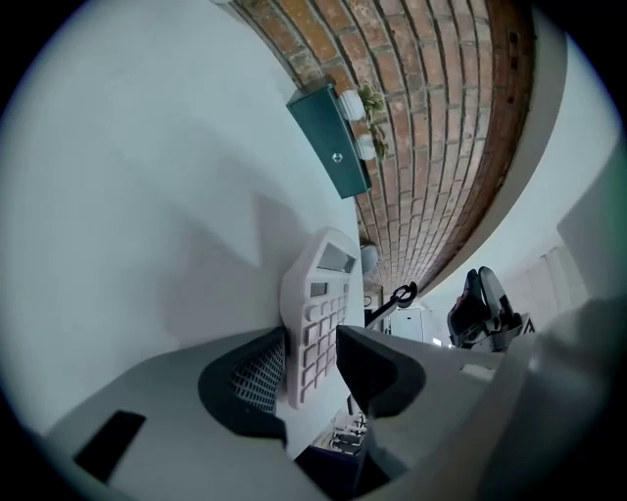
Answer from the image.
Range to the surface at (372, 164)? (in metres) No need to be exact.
0.44
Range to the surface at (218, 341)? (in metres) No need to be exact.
0.07
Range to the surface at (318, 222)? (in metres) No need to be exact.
0.21
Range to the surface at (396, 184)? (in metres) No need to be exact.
0.50
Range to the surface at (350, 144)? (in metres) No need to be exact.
0.23
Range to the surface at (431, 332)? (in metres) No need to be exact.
2.63
